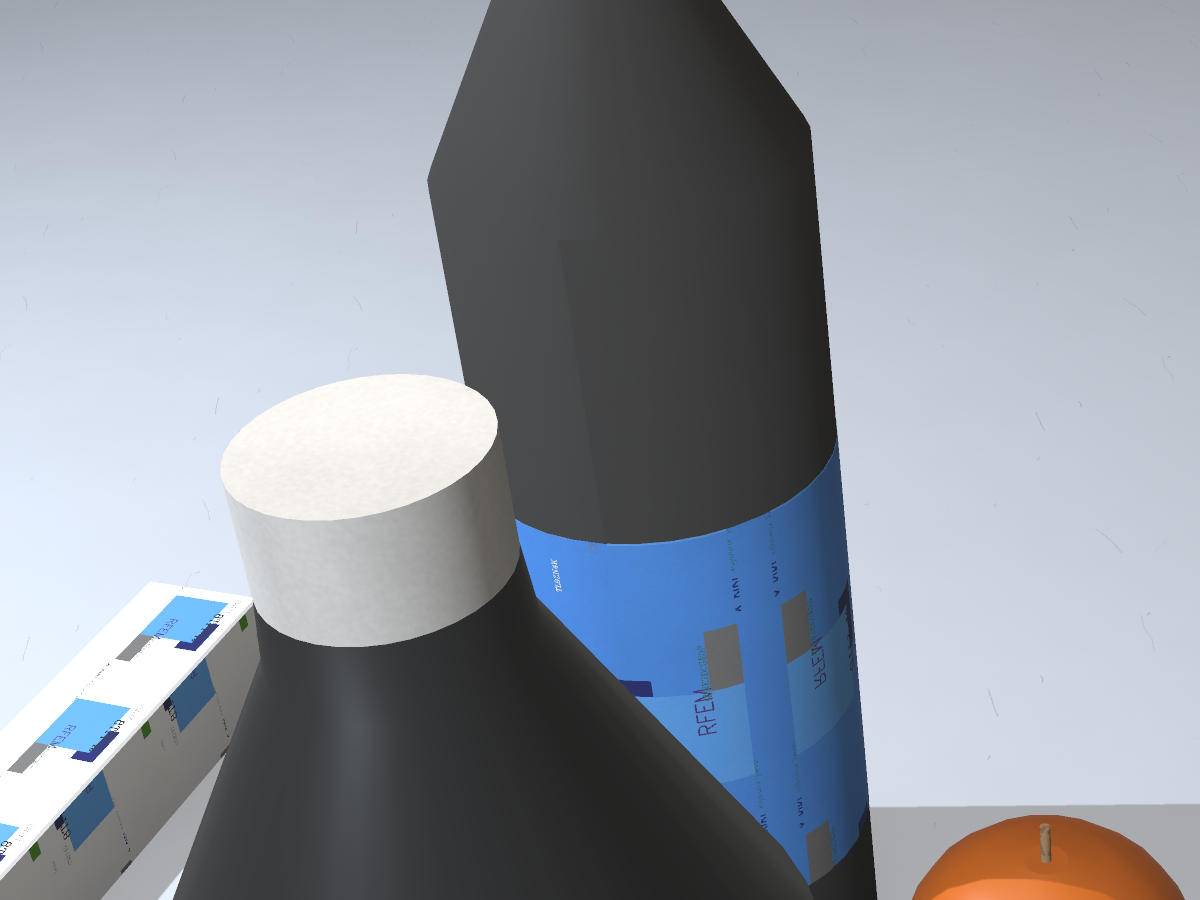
point-to-point distance the surface at <1116, 98>–the surface at <112, 830> ... 25 inches
the surface at <112, 830> distance from viewpoint ... 25 inches
the surface at <1067, 572> camera depth ... 29 inches
